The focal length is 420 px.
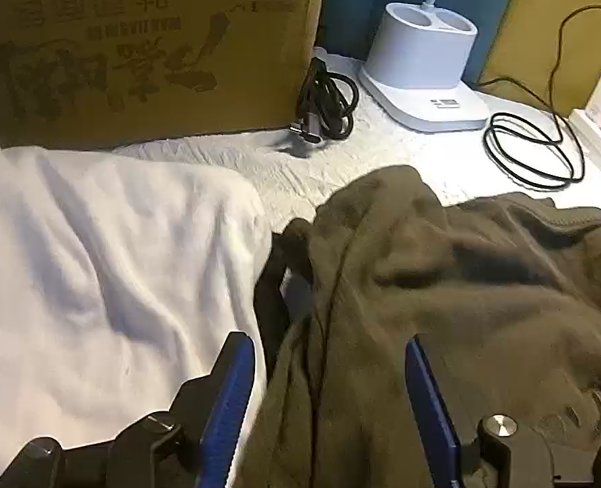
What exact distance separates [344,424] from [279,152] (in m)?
0.180

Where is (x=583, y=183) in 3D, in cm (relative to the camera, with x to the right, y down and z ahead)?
(24.2, -5.2, 29.6)

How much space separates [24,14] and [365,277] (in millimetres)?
226

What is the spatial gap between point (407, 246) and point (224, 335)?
0.090m

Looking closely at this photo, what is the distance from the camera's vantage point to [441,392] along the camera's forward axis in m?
0.086

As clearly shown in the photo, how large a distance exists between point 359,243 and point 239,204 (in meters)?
0.056

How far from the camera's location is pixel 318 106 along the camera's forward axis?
0.922 feet

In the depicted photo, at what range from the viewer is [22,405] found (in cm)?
11.4

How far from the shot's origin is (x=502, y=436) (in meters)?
0.070

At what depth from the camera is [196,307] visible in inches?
6.36

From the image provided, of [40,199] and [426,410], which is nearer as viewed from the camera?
[426,410]

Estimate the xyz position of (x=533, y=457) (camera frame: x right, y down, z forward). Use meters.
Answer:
(0.043, 0.041, 0.062)

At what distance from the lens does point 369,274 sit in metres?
0.172

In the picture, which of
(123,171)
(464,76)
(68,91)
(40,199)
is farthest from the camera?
(464,76)

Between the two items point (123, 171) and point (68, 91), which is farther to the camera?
point (68, 91)

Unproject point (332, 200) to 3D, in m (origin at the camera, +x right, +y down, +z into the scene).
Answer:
(0.014, -0.020, 0.191)

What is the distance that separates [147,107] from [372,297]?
0.587 feet

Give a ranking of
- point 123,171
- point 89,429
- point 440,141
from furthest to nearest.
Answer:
point 440,141 → point 123,171 → point 89,429

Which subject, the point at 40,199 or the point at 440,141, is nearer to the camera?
the point at 40,199

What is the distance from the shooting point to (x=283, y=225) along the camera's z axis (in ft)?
0.752

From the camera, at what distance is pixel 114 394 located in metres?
0.140

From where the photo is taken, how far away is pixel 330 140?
0.282m

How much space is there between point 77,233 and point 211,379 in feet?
0.353
